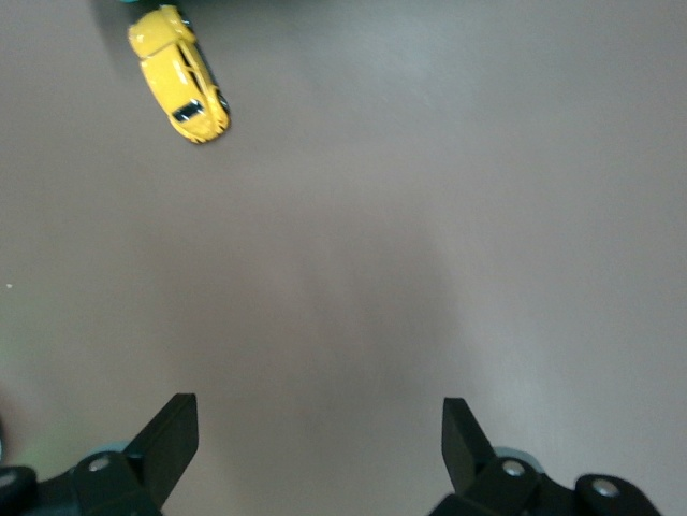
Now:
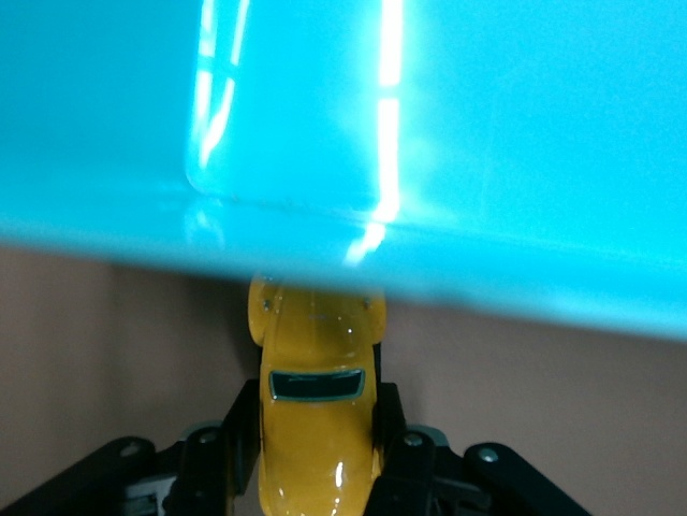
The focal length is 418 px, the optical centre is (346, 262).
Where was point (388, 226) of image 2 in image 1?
out of view
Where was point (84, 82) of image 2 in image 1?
out of view
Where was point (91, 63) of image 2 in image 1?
out of view
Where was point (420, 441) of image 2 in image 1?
on the gripper
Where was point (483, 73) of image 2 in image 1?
out of view
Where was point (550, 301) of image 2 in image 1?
out of view
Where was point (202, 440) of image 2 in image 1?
on the gripper
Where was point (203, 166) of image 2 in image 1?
out of view
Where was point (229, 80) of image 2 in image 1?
out of view
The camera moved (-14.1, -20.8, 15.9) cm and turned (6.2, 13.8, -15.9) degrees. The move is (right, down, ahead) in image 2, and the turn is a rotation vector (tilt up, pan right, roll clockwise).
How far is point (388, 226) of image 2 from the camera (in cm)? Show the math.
Match in image 1: out of view, so can't triangulate
Depth by eye ≈ 17.1 cm
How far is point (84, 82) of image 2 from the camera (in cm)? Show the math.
Match in image 1: out of view, so can't triangulate
Depth by eye ≈ 15.5 cm
